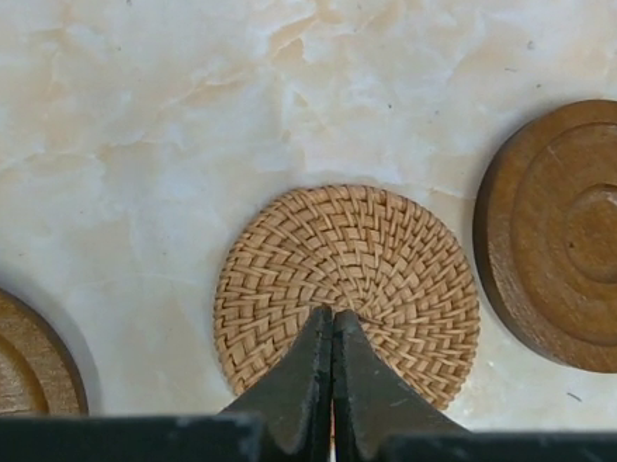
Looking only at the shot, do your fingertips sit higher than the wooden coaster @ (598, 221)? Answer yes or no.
No
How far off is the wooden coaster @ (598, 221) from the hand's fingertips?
13.3 centimeters
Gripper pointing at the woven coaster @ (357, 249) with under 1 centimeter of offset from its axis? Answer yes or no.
No
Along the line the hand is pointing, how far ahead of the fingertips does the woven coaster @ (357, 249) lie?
4.8 centimeters
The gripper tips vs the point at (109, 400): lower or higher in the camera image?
Higher
